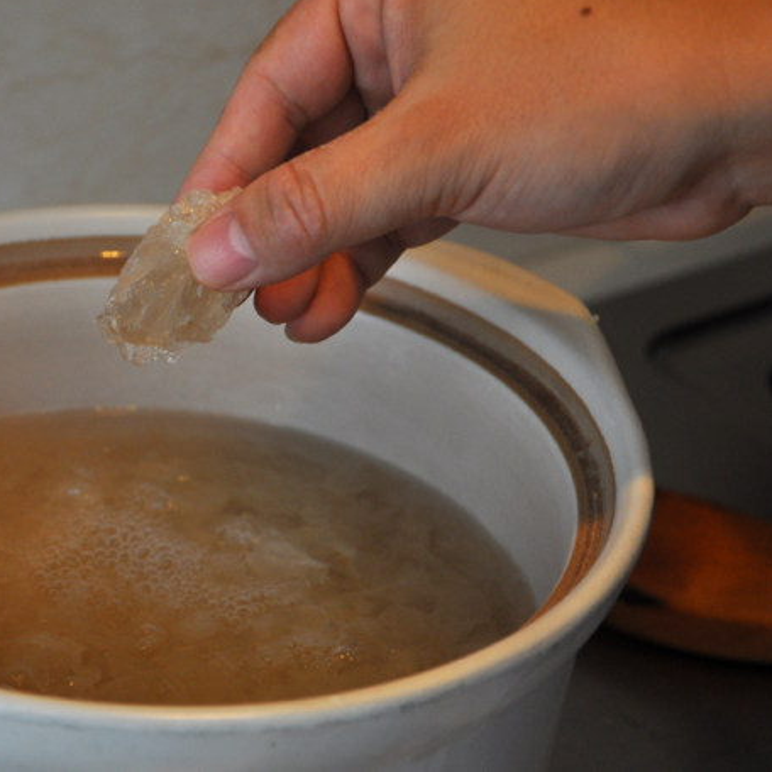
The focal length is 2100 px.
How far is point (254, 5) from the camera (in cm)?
77.0
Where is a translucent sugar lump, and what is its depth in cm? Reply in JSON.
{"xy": [166, 288], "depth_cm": 54.8}
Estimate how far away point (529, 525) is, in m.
0.56
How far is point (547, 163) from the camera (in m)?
0.51
